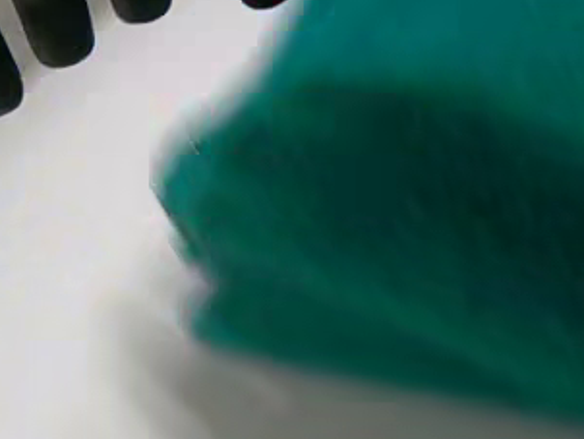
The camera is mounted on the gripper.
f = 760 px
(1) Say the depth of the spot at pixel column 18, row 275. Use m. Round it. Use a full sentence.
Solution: The range from the camera to the spot at pixel column 18, row 275 is 0.33 m.
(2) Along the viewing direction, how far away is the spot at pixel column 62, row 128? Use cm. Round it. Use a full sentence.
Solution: The depth of the spot at pixel column 62, row 128 is 46 cm.
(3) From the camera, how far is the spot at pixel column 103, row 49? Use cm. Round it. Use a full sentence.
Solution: Looking through the camera, the spot at pixel column 103, row 49 is about 56 cm away.
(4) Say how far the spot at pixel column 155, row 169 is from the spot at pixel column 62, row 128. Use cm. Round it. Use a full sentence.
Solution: Between the spot at pixel column 155, row 169 and the spot at pixel column 62, row 128, the distance is 15 cm.
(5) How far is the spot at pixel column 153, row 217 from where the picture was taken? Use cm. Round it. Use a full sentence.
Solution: The range from the camera to the spot at pixel column 153, row 217 is 30 cm.
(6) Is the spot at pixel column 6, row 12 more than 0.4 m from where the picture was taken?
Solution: Yes
